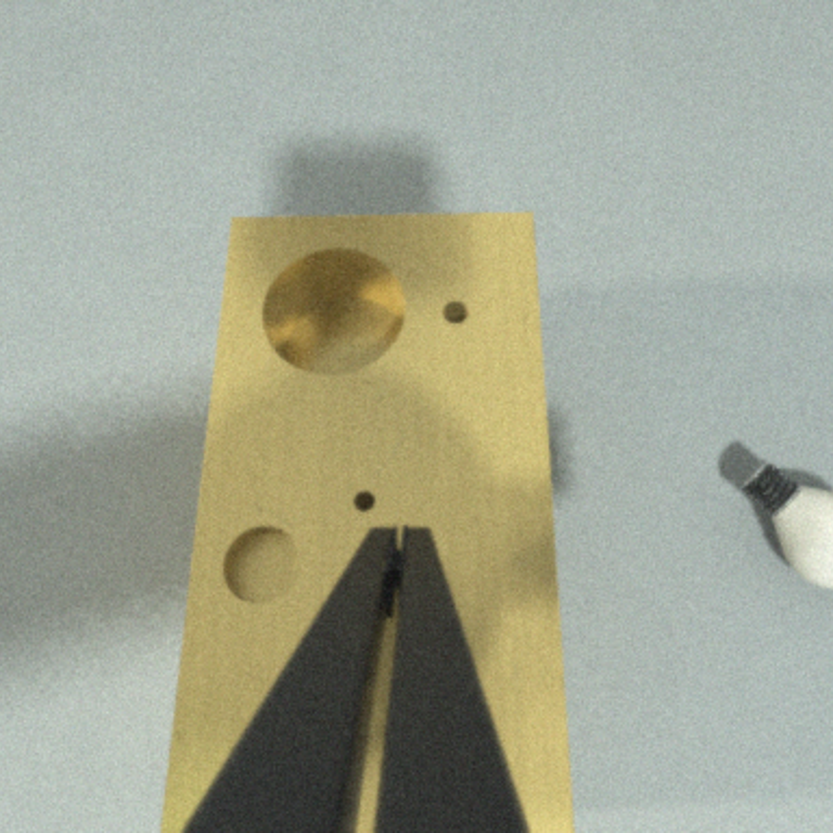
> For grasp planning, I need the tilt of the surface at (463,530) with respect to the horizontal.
about 0 degrees
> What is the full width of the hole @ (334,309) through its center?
about 4.0 cm
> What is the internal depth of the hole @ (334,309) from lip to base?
about 2.7 cm
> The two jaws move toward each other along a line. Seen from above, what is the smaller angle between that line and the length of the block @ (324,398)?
about 90 degrees
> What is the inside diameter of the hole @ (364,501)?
about 0.5 cm
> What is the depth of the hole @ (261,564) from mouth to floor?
about 0.8 cm
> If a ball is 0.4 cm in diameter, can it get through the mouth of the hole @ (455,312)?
yes
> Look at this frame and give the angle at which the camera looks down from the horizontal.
about 69 degrees
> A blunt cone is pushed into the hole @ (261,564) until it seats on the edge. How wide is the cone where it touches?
about 1.9 cm
